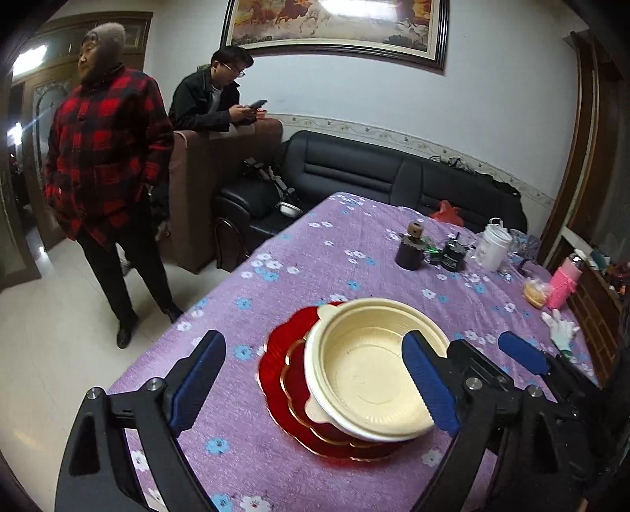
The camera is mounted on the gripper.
how far away is the point at (278, 416) from the camera in this shot
Reply in plain English.
Answer: It's about 18.6 cm away.
how far away is the point at (500, 225) from the camera in this shot
Reply in plain English.
Answer: It's about 122.6 cm away.
how far away is the point at (219, 271) from the camera in this shot
Reply in plain English.
Answer: It's about 154.1 cm away.
how far away is the point at (351, 366) from the camera in this shot
Reply in plain English.
Answer: It's about 23.3 cm away.
how far away is the point at (464, 101) from the camera in this shot
Reply in plain English.
Answer: It's about 116.4 cm away.
